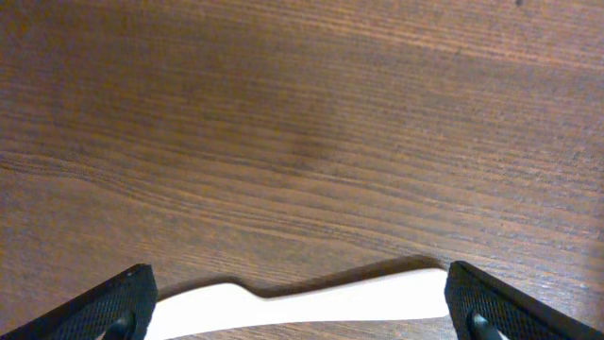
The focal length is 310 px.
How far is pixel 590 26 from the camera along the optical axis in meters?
0.147

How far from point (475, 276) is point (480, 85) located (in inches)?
4.26

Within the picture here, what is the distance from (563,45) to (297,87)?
132 mm

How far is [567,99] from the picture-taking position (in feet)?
0.482

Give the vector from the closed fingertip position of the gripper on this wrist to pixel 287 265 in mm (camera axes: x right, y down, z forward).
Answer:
(-7, 15, 63)

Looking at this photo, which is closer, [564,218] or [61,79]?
[564,218]

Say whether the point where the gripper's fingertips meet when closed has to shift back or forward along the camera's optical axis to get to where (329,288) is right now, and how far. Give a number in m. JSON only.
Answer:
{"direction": "forward", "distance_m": 0.058}

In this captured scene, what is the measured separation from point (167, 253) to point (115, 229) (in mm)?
33

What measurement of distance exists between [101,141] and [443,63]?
188 millimetres

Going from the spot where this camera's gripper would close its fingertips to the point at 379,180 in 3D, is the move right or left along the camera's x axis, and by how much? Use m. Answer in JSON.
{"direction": "right", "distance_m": 0.040}

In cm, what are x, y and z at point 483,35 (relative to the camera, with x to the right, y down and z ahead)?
(9.0, -6.8, 15.2)

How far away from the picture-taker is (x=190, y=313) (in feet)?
0.525

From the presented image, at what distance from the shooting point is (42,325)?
60mm

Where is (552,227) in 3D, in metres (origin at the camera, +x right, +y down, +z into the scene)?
(0.120, 0.027, 0.146)

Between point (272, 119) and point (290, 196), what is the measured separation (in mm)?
42

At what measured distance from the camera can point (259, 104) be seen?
6.38 inches

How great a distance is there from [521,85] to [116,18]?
0.219 metres

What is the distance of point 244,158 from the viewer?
0.531 ft

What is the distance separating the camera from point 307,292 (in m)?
0.156

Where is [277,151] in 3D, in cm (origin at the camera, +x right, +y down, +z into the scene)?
(-1.3, -1.0, 16.0)

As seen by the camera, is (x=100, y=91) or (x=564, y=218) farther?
(x=100, y=91)

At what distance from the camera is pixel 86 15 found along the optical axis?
174 mm

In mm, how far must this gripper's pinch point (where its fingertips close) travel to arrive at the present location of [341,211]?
65

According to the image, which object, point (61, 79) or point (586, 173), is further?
point (61, 79)

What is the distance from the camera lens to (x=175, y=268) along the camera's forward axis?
0.164m
